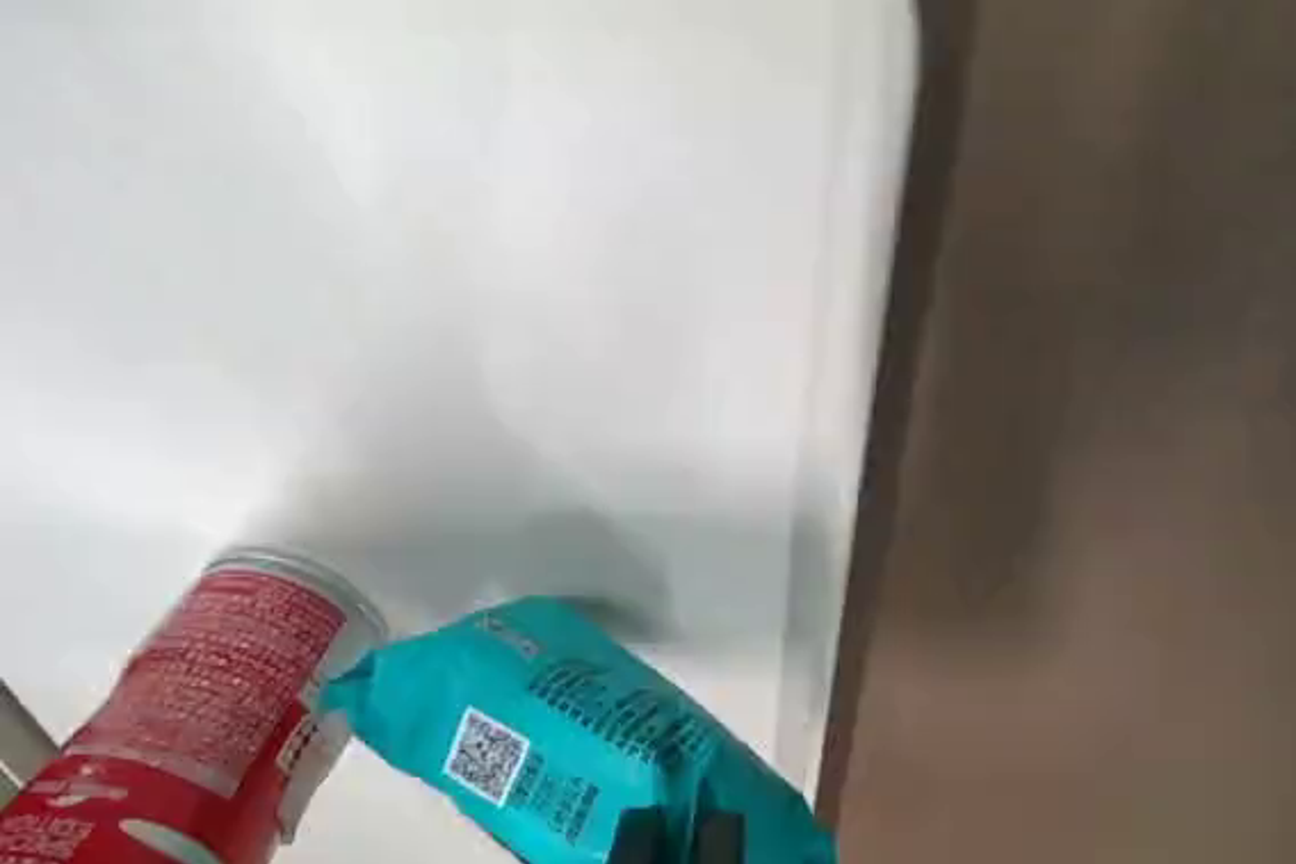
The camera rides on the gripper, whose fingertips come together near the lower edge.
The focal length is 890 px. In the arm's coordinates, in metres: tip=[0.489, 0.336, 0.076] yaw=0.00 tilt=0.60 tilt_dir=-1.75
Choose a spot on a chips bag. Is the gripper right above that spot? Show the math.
Chips bag: at (582, 732)
Going straight down, the gripper lands at: (735, 568)
Error right in the picture ≈ -0.020 m
Error up in the picture ≈ 0.014 m, ignoring height (the point only appears below the landing spot because of the viewpoint)
Picture right, in the arm's axes = (cos(yaw), sin(yaw)) = (cos(0.00), sin(0.00)) = (1.000, 0.000)
Picture up, in the arm's axes = (-sin(yaw), cos(yaw)) = (0.000, 1.000)
Move = error right * picture right + error up * picture up = -0.020 * (1.000, 0.000) + 0.014 * (0.000, 1.000) = (-0.020, 0.014) m
Goal = tip + move = (0.489, 0.336) + (-0.020, 0.014) = (0.469, 0.350) m
Length of the move = sqrt((-0.020)^2 + 0.014^2) = 0.024 m
Lined up (within 0.02 m)? 0.024 >= 0.02, so no
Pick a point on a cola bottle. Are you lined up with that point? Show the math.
Cola bottle: at (158, 771)
Going straight down, the gripper lands at: (735, 568)
Error right in the picture ≈ -0.110 m
Error up in the picture ≈ -0.007 m
Picture right, in the arm's axes = (cos(yaw), sin(yaw)) = (cos(0.00), sin(0.00)) = (1.000, 0.000)
Picture up, in the arm's axes = (-sin(yaw), cos(yaw)) = (0.000, 1.000)
Move = error right * picture right + error up * picture up = -0.110 * (1.000, 0.000) + (-0.007) * (0.000, 1.000) = (-0.110, -0.007) m
Goal = tip + move = (0.489, 0.336) + (-0.110, -0.007) = (0.379, 0.329) m
Length of the move = sqrt((-0.110)^2 + (-0.007)^2) = 0.110 m
Lined up (within 0.02 m)? 0.110 >= 0.02, so no
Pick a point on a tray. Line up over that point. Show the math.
Tray: at (459, 242)
Going straight down, the gripper lands at: (735, 568)
Error right in the picture ≈ -0.051 m
Error up in the picture ≈ 0.080 m
Picture right, in the arm's axes = (cos(yaw), sin(yaw)) = (cos(0.00), sin(0.00)) = (1.000, 0.000)
Picture up, in the arm's axes = (-sin(yaw), cos(yaw)) = (0.000, 1.000)
Move = error right * picture right + error up * picture up = -0.051 * (1.000, 0.000) + 0.080 * (0.000, 1.000) = (-0.051, 0.080) m
Goal = tip + move = (0.489, 0.336) + (-0.051, 0.080) = (0.438, 0.416) m
Length of the move = sqrt((-0.051)^2 + 0.080^2) = 0.095 m
Lined up already (within 0.02 m)? 0.095 >= 0.02, so no
